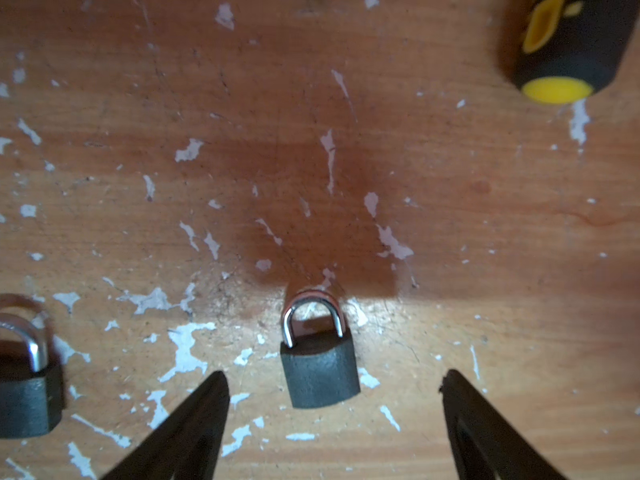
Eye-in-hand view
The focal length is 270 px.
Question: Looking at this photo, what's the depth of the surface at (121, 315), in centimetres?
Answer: ~12.1 centimetres

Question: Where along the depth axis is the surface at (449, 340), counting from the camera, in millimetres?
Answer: ~131 millimetres

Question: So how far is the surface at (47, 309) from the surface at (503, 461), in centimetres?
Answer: ~16.8 centimetres

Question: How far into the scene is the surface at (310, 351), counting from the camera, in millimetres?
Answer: ~117 millimetres

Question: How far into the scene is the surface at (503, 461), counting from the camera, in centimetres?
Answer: ~6.4 centimetres

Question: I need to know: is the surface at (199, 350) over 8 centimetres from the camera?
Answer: yes

